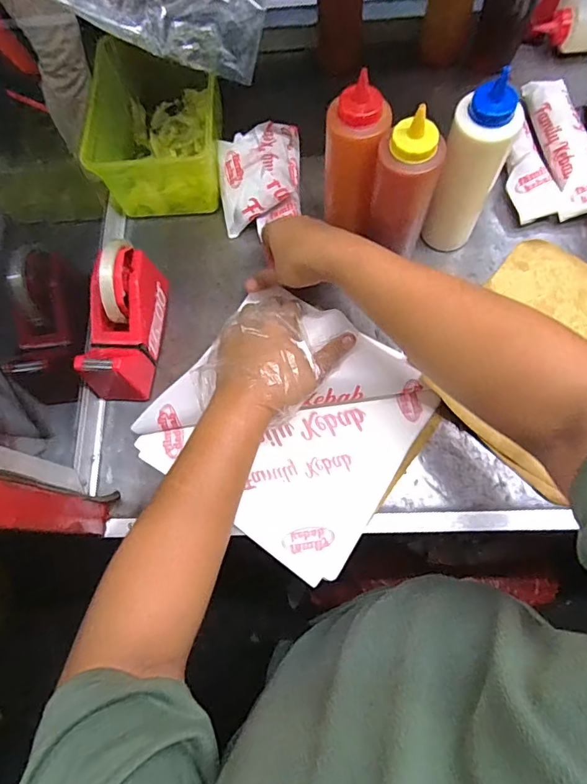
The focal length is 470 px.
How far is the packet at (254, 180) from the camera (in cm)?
58.4
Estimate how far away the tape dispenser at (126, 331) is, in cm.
51.5
